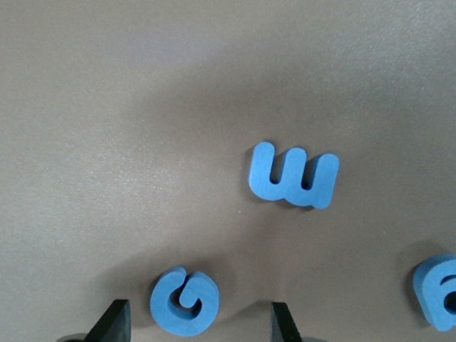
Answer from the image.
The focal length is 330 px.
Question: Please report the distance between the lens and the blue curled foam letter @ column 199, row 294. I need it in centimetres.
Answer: 15.0 cm

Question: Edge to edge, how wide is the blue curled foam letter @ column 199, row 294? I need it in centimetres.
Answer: 3.1 cm

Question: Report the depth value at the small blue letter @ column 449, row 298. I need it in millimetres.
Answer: 154 mm

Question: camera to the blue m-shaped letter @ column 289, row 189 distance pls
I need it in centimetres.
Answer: 14.1 cm

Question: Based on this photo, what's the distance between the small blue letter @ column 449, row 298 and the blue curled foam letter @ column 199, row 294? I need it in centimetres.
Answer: 11.9 cm

